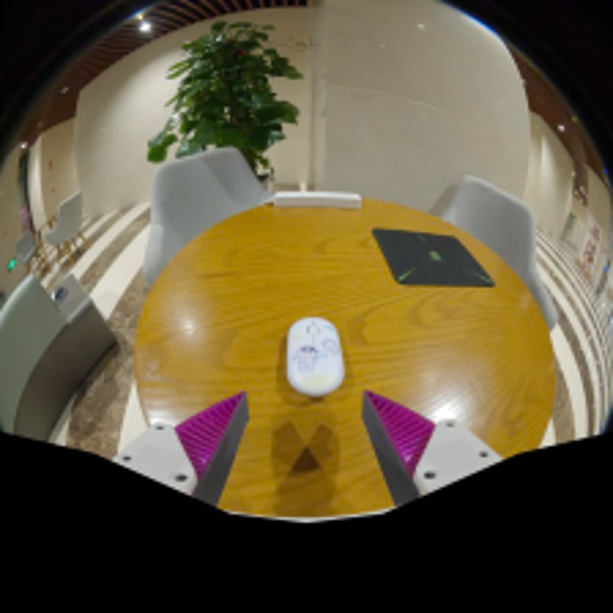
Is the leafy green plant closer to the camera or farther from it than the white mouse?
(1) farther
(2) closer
1
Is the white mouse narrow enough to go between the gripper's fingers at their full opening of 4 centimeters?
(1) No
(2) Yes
1
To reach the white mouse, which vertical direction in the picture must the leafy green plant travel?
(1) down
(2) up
1
